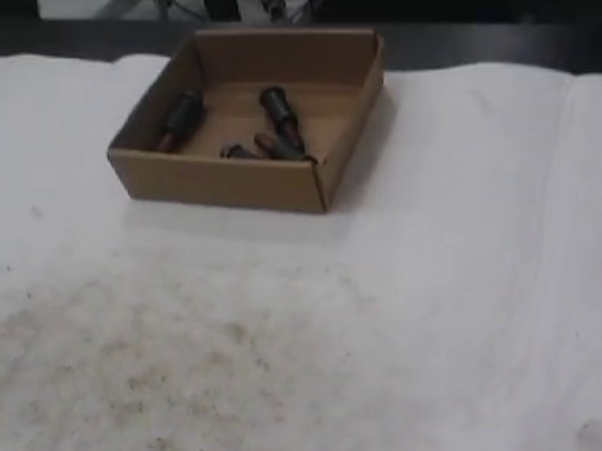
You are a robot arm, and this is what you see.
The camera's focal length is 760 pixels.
Am I right that the cardboard box near (327, 68) is wider than 10 inches? -> no
